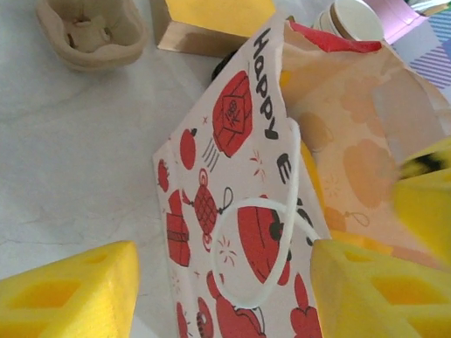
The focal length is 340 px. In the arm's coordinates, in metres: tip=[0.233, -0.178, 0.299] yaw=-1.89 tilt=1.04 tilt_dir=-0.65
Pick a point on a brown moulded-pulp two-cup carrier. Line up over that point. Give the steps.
Brown moulded-pulp two-cup carrier: pixel (89, 18)
Going straight down, the gripper lands at: (75, 300)
Error right in the image ≈ -0.044 m (measured in the arm's xy plane; from this camera angle, the point appears right of the landing spot)
Error up in the image ≈ 0.299 m
Image right, in the arm's axes = (cos(yaw), sin(yaw)) = (cos(-1.89), sin(-1.89)) = (-0.314, -0.949)
Image up, in the arm's axes = (-sin(yaw), cos(yaw)) = (0.949, -0.314)
Move = error right * image right + error up * image up = -0.044 * (-0.314, -0.949) + 0.299 * (0.949, -0.314) = (0.298, -0.052) m
Target = tip + move = (0.233, -0.178) + (0.298, -0.052) = (0.531, -0.230) m
Length of the move = sqrt(0.298^2 + (-0.052)^2) = 0.303 m
Lined up before moving (within 0.02 m)? 0.303 >= 0.02, so no
